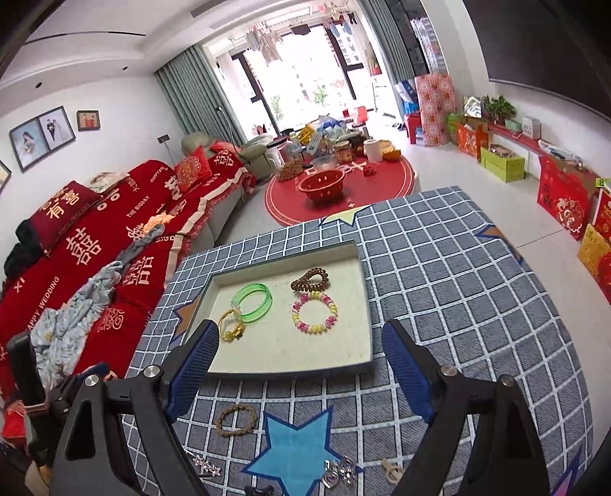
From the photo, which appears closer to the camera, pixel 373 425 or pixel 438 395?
pixel 438 395

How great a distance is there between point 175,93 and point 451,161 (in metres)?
3.64

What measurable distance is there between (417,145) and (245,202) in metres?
1.99

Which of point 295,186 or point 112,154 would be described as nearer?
point 295,186

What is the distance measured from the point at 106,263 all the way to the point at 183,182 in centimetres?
118.0

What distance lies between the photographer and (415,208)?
1.409 feet

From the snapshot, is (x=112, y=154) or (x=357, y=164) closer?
(x=357, y=164)

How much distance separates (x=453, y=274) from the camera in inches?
11.27

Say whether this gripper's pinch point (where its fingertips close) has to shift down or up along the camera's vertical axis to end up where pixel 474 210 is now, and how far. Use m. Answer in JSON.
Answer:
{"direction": "up", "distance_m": 0.134}

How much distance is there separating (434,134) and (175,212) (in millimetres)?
2543

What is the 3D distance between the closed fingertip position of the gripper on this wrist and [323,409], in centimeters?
16.5

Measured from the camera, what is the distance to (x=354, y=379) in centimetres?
24.1

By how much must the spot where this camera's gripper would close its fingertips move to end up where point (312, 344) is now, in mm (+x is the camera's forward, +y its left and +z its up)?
(167, -16, -74)

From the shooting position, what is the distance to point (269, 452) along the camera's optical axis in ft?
0.66

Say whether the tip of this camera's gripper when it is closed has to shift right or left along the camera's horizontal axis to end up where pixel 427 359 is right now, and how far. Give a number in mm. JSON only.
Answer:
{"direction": "right", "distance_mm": 49}

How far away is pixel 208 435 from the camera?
23.3 cm

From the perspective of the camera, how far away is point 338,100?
3.77m

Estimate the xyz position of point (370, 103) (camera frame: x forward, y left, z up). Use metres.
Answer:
(3.759, -1.432, 3.135)

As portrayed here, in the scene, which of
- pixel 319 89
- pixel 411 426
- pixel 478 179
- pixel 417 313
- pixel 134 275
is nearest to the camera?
pixel 411 426

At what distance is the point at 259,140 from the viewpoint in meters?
2.53

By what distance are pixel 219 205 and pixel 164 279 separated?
0.88 metres

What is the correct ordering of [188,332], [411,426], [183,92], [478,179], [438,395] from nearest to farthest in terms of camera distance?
[438,395]
[411,426]
[188,332]
[478,179]
[183,92]

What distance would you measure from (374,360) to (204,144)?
9.579ft

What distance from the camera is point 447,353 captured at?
0.704ft

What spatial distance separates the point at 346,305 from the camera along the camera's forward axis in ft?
1.06

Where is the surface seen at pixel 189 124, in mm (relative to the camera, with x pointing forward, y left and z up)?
(2803, 1628, 2043)

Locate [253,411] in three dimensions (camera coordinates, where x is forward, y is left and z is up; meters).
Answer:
(0.245, 0.056, -0.188)
